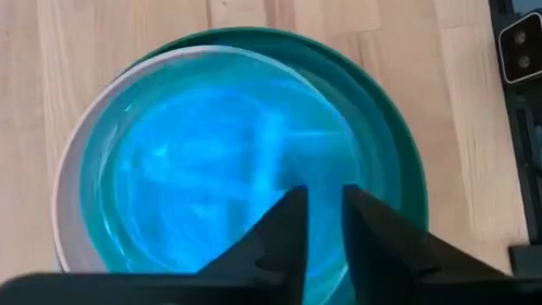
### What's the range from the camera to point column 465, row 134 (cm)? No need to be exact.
26 cm

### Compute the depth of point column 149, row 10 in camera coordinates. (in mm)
288 mm

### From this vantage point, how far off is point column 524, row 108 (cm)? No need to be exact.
26 cm

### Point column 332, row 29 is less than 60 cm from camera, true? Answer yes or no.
yes

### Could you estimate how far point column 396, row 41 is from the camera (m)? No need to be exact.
0.27 m

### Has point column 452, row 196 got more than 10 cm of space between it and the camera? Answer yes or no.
yes

